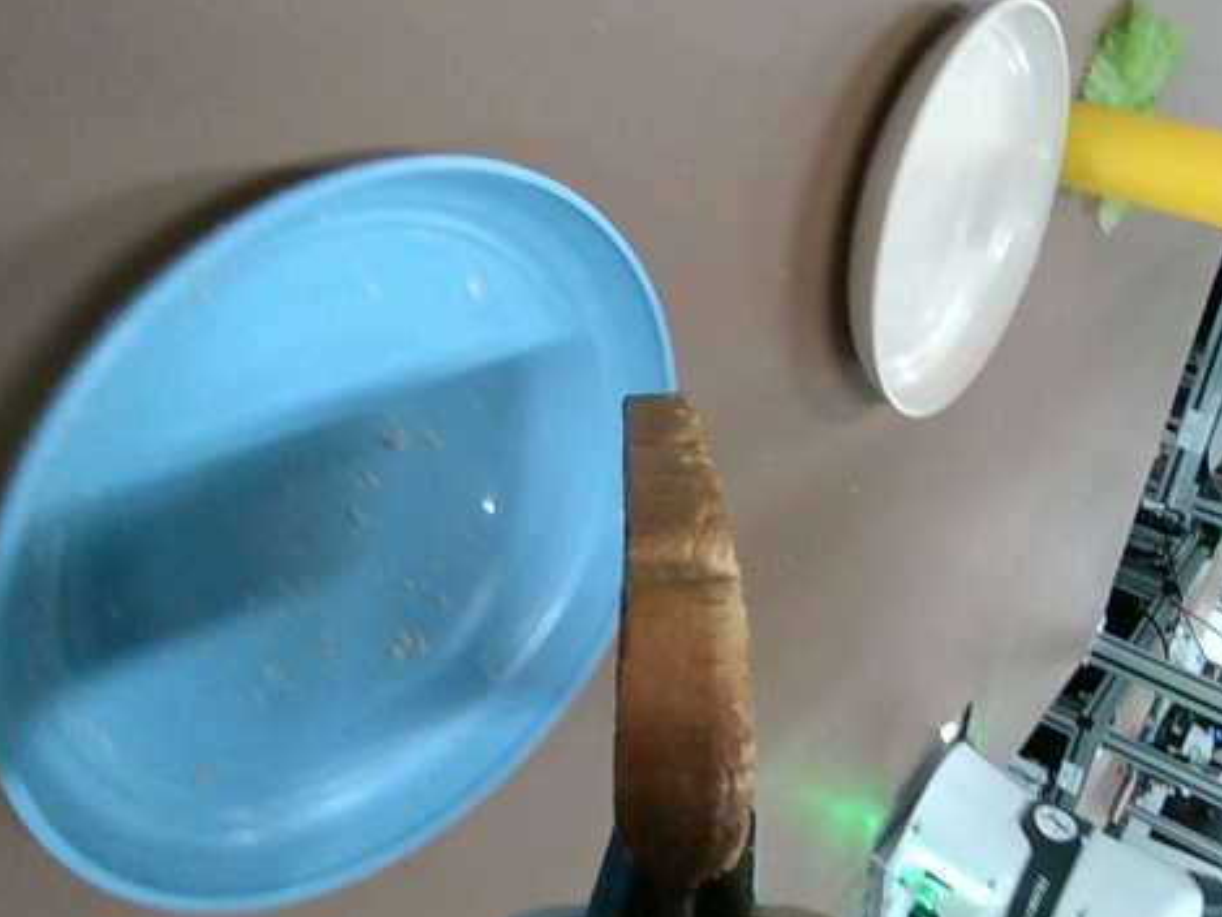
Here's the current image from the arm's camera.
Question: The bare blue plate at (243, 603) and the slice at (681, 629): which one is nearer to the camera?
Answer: slice

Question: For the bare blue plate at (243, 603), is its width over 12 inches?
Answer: no

